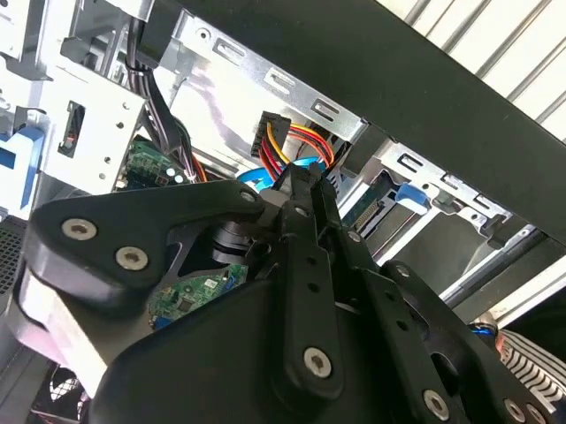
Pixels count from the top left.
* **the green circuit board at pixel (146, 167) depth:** 33.0 centimetres.
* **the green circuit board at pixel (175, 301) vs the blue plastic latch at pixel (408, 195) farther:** The green circuit board.
